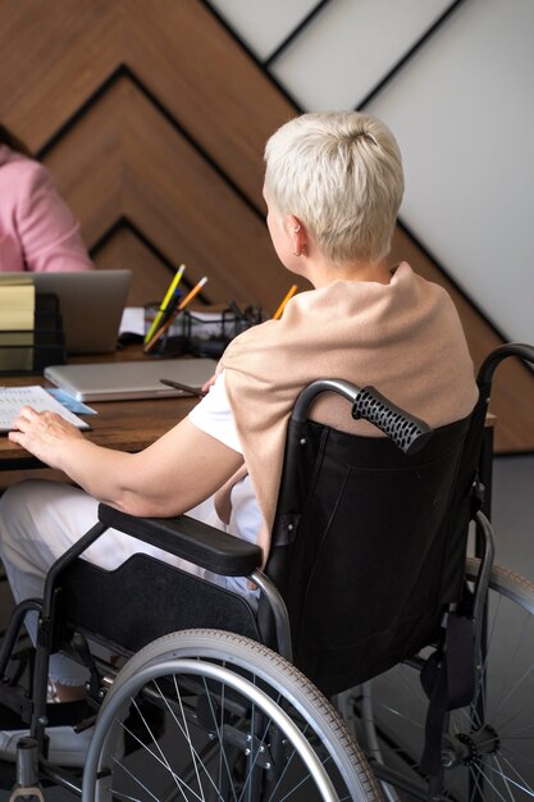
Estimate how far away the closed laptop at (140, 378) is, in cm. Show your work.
Opposite edges: (47, 381), (212, 374)
Physical size across the line of sight ≈ 30.9 cm
Apparent size = sqrt((212 - 47)^2 + (381 - 374)^2) = 165 px
Focal length ≈ 1190 px
Depth = focal length * physical size / apparent size = 1190 * 30.9 / 165 = 222.9 cm
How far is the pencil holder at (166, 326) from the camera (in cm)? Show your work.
Opposite edges: (183, 304), (144, 352)
Physical size across the line of sight ≈ 13.3 cm
Apparent size = sqrt((183 - 144)^2 + (352 - 304)^2) = 62 px
Depth = focal length * physical size / apparent size = 1190 * 13.3 / 62 = 255.3 cm
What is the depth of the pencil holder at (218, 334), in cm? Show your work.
Opposite edges: (183, 335), (263, 319)
Physical size across the line of sight ≈ 17.5 cm
Apparent size = sqrt((263 - 183)^2 + (335 - 319)^2) = 82 px
Depth = focal length * physical size / apparent size = 1190 * 17.5 / 82 = 254.0 cm
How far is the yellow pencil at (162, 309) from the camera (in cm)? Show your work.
Opposite edges: (184, 264), (146, 344)
Physical size across the line of sight ≈ 18.7 cm
Apparent size = sqrt((184 - 146)^2 + (344 - 264)^2) = 89 px
Depth = focal length * physical size / apparent size = 1190 * 18.7 / 89 = 250.0 cm
